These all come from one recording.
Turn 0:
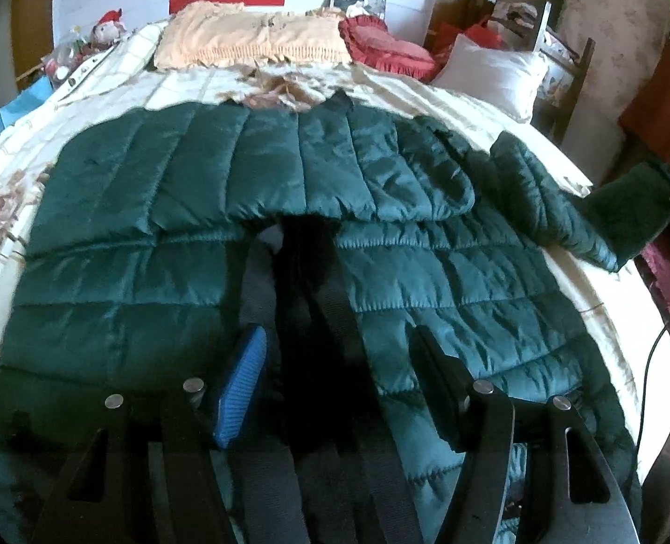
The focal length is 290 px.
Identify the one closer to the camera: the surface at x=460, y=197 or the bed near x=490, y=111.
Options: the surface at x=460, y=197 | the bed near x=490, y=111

the surface at x=460, y=197

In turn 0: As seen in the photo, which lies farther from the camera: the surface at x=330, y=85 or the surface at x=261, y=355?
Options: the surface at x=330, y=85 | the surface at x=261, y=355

the surface at x=330, y=85

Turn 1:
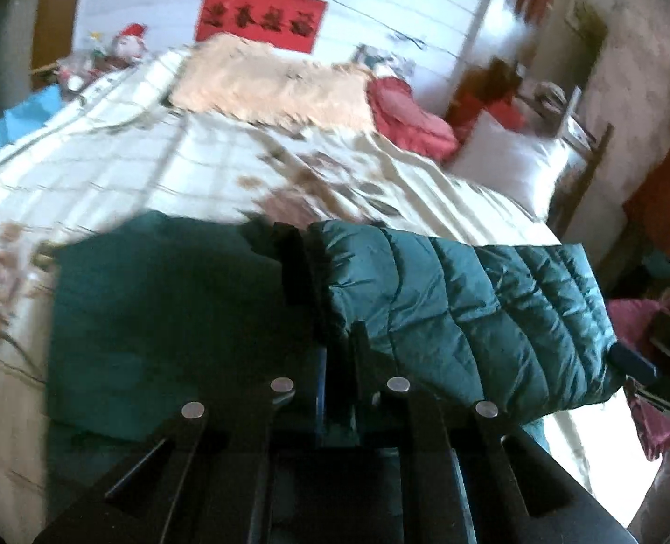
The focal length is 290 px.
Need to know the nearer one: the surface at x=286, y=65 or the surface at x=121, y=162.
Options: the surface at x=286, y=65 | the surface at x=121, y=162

the surface at x=121, y=162

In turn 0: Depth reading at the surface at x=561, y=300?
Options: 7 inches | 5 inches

7 inches

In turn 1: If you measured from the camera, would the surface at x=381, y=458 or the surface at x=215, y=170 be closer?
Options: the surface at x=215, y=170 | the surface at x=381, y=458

the surface at x=381, y=458

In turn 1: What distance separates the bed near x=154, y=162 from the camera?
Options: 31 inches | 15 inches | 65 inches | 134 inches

15 inches

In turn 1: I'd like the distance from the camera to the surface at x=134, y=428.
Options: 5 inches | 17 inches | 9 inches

5 inches

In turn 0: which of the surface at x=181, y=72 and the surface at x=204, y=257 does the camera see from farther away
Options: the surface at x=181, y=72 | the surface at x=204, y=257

the surface at x=181, y=72

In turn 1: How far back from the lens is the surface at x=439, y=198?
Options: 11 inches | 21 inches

21 inches

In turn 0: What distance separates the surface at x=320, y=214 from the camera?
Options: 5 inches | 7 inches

7 inches

